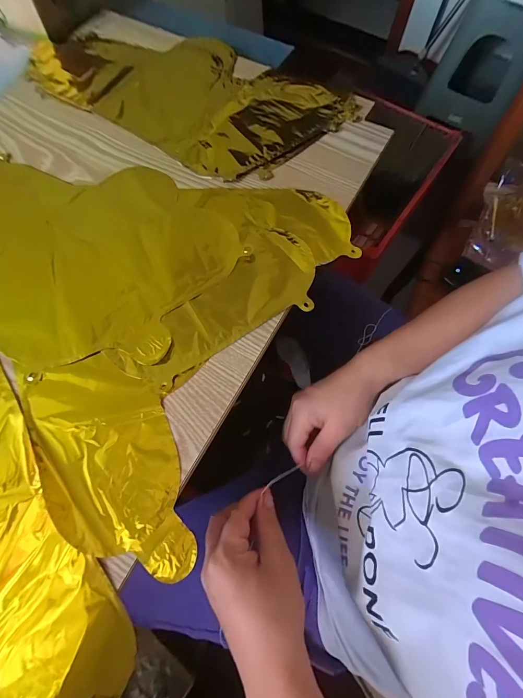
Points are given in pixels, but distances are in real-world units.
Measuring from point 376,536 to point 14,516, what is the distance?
276mm

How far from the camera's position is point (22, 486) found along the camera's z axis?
0.264 meters

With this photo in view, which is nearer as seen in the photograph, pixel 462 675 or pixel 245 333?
pixel 462 675

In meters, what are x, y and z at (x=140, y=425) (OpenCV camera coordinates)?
(-0.103, 0.065, 0.282)

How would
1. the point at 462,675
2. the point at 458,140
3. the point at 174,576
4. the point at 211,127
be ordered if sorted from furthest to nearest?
1. the point at 458,140
2. the point at 211,127
3. the point at 174,576
4. the point at 462,675

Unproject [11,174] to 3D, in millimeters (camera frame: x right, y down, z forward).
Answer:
(-299, -209, 396)

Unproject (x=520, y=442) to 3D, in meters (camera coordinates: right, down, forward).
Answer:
(0.144, 0.052, 0.185)

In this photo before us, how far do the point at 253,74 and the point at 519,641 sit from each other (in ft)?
2.148

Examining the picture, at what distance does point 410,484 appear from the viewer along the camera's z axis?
8.94 inches

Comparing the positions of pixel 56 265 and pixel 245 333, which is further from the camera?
pixel 56 265

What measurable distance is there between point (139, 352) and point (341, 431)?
20.4 centimetres

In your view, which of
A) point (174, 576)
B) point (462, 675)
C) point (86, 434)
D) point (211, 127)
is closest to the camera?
point (462, 675)

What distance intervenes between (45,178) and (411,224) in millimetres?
1176

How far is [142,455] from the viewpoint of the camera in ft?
0.897

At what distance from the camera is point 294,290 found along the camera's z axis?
32.9cm

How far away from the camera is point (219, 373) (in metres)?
0.300

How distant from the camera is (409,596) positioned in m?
0.201

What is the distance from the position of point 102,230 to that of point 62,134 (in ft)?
0.603

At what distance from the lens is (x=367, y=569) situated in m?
0.246

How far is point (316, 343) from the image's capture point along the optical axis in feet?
2.188

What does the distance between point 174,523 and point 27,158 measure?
461mm

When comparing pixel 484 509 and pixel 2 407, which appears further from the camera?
pixel 2 407

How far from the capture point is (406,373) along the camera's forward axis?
34.2 centimetres
